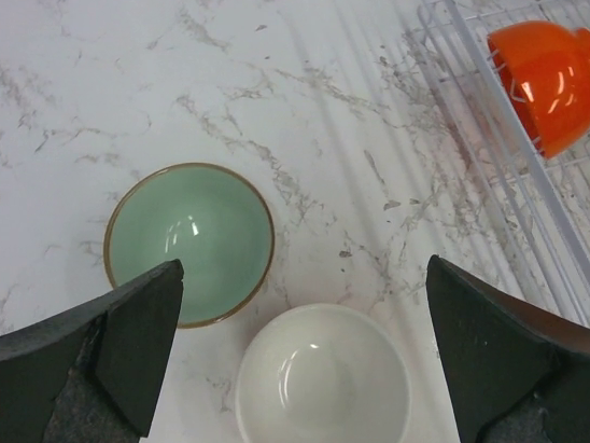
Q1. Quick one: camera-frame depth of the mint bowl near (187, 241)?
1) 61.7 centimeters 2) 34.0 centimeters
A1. 2

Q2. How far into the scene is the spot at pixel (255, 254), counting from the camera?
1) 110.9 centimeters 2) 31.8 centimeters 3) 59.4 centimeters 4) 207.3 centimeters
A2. 2

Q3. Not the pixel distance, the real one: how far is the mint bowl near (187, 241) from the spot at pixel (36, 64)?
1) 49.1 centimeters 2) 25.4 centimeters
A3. 2

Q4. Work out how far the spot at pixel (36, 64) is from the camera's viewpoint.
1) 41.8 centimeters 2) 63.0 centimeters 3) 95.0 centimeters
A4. 1

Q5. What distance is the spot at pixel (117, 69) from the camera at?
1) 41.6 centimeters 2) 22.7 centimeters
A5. 1

